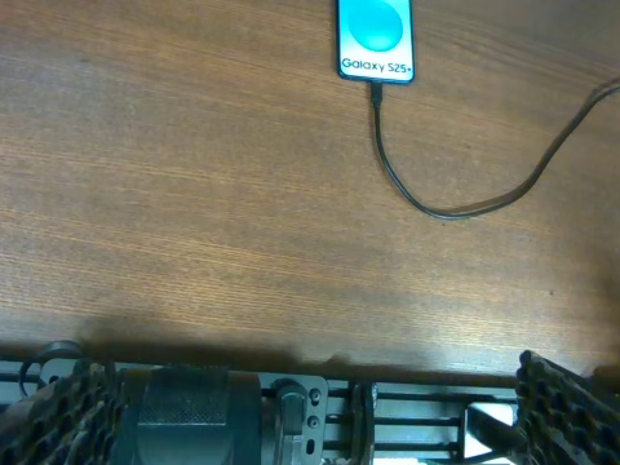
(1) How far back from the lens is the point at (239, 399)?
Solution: It's about 189 mm away.
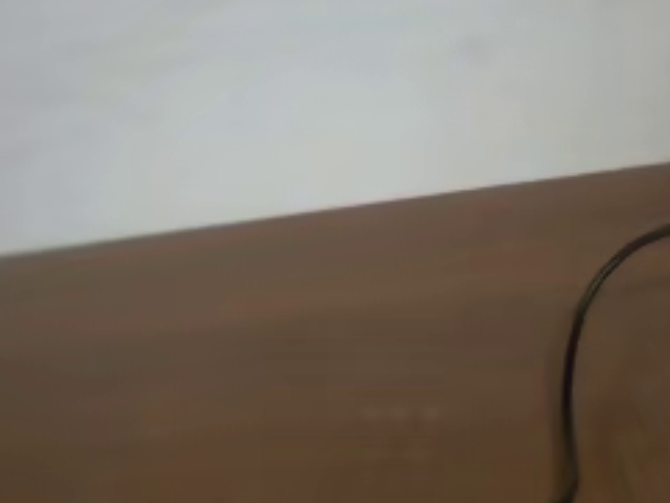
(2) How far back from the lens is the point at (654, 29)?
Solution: It's about 560 mm away.
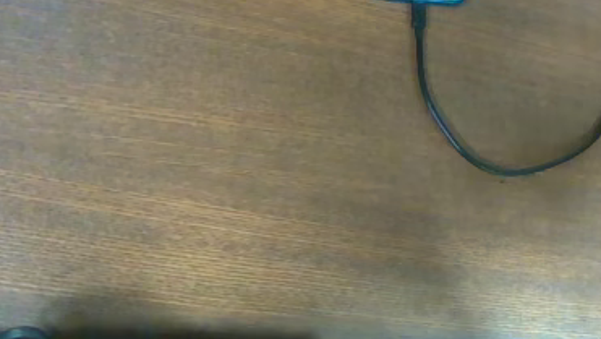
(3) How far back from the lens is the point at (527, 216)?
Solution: It's about 385 mm away.
